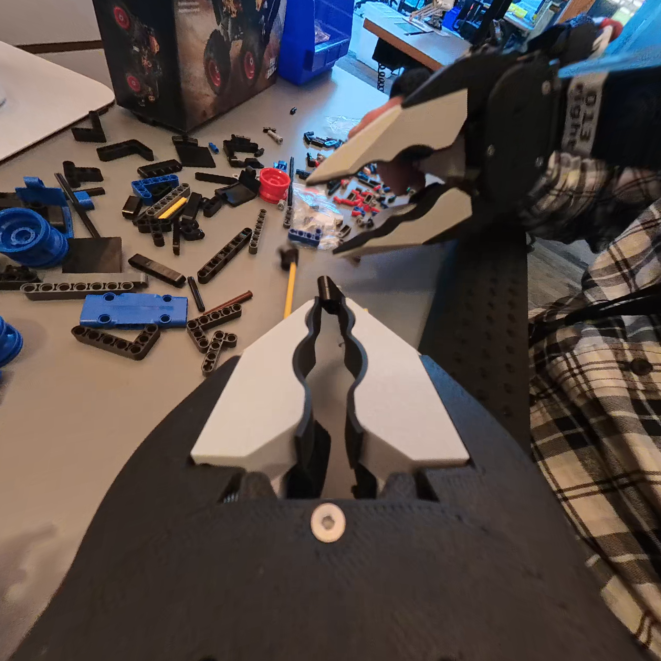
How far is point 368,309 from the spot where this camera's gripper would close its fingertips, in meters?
0.104

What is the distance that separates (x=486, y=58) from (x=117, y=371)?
273 millimetres

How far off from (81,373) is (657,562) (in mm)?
341

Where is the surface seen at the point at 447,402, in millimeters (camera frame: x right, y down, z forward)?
(33, 20, 77)

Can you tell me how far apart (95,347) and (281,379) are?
0.149m

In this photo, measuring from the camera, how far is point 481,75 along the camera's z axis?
0.156m

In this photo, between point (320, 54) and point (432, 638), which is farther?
point (320, 54)

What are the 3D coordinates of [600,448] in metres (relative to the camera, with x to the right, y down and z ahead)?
(0.180, 0.079, 0.184)

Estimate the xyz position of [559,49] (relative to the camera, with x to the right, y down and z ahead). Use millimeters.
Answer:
(1519, -1869, 1842)

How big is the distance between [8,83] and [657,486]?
580 mm

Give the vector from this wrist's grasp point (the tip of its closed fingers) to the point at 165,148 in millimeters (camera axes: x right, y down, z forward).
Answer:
(-167, -168, 129)

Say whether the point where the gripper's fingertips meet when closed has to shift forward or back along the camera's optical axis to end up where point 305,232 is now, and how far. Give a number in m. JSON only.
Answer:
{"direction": "forward", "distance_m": 0.113}

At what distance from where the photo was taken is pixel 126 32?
239 mm

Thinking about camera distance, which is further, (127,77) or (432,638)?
(127,77)

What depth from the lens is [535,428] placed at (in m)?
0.222

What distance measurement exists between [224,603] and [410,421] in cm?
5.0

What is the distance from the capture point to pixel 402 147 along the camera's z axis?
162mm

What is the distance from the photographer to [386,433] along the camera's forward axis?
0.069 metres

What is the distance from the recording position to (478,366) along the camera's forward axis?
226 millimetres

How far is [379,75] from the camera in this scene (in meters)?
1.720

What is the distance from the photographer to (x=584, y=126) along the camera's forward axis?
0.158m

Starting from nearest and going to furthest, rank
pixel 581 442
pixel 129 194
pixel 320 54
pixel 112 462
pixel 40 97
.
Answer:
pixel 112 462 < pixel 581 442 < pixel 129 194 < pixel 40 97 < pixel 320 54

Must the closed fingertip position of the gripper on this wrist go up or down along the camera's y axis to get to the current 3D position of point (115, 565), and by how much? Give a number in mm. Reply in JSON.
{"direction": "down", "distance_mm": 56}

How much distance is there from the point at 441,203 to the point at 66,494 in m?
0.262

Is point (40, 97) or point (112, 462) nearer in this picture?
point (112, 462)

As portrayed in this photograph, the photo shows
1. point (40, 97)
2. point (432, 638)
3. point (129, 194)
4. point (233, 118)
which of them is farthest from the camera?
point (233, 118)

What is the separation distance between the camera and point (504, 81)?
0.513 ft
